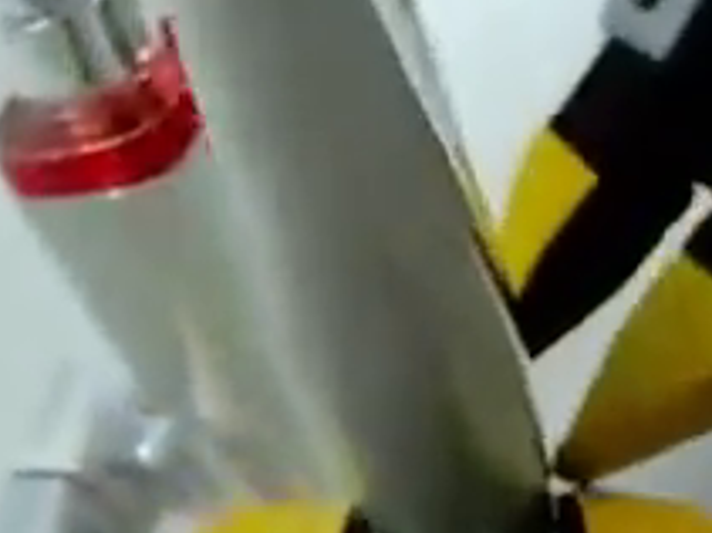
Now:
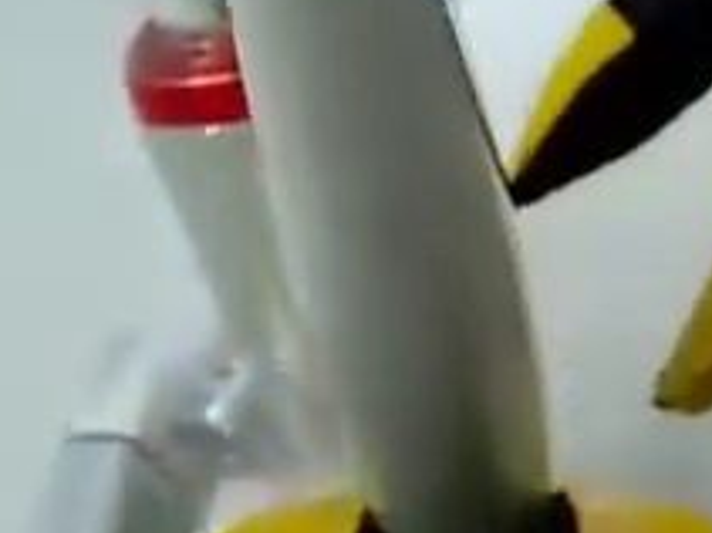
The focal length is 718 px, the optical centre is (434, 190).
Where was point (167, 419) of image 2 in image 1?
[102, 457]
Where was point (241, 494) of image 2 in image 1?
[180, 518]
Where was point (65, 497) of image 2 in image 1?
[12, 529]
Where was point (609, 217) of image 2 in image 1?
hidden
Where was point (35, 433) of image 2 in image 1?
out of view
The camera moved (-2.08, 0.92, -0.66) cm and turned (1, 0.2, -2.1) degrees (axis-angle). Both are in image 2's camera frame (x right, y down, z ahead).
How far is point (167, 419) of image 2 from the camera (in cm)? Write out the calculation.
Match in image 1: (102, 457)
Lens distortion: too large to triangulate
Depth ≈ 17.8 cm
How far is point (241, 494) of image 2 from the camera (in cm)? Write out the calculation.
Match in image 1: (180, 518)
Lens distortion: too large to triangulate
Depth ≈ 18.3 cm
